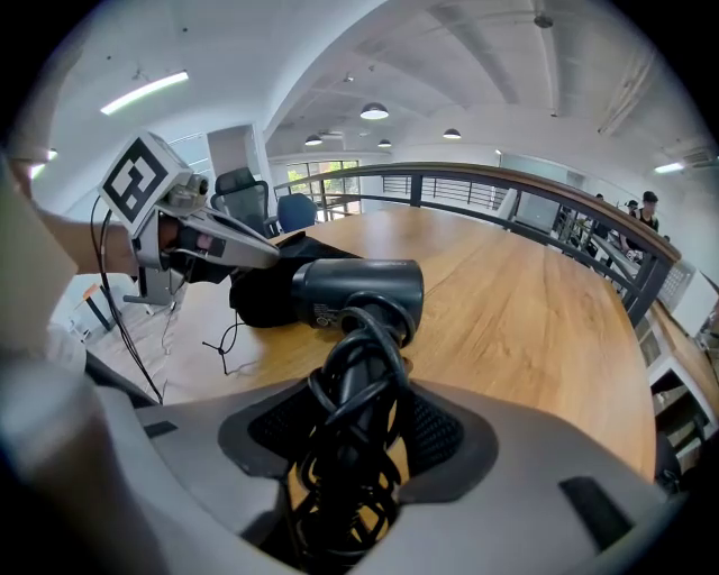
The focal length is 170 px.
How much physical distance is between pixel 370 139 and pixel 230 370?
690.9 cm

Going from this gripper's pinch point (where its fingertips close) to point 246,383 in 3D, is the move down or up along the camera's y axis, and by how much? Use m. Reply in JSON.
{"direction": "down", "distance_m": 0.044}

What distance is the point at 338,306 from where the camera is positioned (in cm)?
12.3

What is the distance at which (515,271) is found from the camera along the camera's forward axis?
0.943 feet

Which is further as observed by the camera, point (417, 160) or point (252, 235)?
point (417, 160)

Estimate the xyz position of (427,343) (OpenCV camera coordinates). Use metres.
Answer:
(0.076, 0.056, 0.180)

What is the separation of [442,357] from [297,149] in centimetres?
617.4

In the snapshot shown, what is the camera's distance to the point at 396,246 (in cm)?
39.5

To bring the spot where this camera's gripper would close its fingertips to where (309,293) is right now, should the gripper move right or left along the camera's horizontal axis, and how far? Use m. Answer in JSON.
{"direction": "left", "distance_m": 0.031}

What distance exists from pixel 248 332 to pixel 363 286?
0.612 ft

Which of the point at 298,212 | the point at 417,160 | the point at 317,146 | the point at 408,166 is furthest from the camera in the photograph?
the point at 417,160

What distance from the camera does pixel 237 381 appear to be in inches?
5.96

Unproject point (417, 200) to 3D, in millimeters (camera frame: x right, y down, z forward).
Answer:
(339, -551, 899)

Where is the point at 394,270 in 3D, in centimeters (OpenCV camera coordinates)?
(2.6, -1.7, 12.2)

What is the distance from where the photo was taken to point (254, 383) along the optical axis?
0.493 feet

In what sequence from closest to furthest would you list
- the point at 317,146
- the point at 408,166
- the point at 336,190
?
the point at 408,166 → the point at 317,146 → the point at 336,190

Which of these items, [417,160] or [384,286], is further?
[417,160]

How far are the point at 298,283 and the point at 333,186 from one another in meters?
7.332

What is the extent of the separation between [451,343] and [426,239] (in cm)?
32.7

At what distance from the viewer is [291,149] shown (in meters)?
3.940

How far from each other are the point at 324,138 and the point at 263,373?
20.548ft

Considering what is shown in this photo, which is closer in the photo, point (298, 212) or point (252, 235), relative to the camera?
point (252, 235)

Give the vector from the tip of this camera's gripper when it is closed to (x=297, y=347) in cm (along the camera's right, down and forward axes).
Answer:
(-6.7, 1.0, 8.1)

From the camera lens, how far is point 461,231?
18.84 inches

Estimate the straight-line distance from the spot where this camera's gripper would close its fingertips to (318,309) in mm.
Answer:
52

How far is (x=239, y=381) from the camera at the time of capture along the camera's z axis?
0.152m

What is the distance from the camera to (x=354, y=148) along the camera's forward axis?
4.702 meters
